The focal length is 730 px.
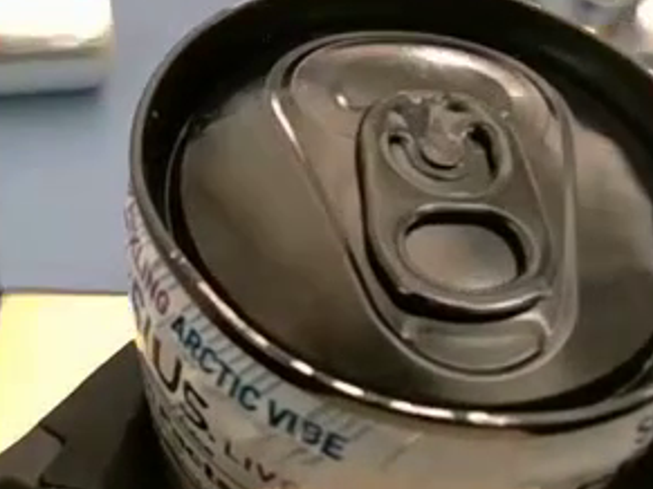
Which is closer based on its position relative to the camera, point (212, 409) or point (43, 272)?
point (212, 409)

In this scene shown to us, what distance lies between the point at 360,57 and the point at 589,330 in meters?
0.040

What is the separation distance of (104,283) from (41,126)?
0.283 ft

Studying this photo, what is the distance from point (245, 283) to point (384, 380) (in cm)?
1.5

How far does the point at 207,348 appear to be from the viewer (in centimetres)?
6.2

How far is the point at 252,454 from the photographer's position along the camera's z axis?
0.219ft

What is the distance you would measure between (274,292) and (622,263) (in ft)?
0.117

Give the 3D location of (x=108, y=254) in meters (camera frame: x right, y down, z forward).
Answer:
(-0.086, 0.004, 0.284)

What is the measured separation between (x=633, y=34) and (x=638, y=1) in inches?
0.73

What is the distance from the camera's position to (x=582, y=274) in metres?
0.073

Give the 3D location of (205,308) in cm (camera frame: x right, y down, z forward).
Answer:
(-1.0, 0.5, 6.0)

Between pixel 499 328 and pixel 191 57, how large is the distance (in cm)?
4.3

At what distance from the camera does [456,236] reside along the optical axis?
73 millimetres

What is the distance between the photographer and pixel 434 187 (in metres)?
0.075

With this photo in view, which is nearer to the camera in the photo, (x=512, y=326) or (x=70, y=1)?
(x=512, y=326)

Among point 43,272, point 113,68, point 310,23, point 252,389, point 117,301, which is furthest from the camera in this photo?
point 113,68

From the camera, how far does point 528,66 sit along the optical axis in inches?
3.50

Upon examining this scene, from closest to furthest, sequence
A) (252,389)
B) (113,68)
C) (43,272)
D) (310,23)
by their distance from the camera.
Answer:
(252,389), (310,23), (43,272), (113,68)

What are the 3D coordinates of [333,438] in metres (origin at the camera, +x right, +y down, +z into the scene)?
(0.000, 0.016, 0.061)

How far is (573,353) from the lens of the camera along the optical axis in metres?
0.067

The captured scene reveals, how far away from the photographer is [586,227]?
76 mm

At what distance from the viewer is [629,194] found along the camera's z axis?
0.262 feet

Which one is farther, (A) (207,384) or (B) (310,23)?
(B) (310,23)
